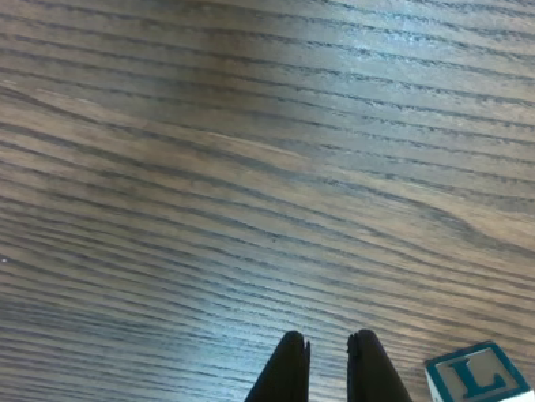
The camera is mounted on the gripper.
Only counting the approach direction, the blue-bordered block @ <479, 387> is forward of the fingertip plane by 4.0 cm.
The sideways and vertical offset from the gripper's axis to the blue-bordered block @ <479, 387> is 5.6 cm right and 5.6 cm down.
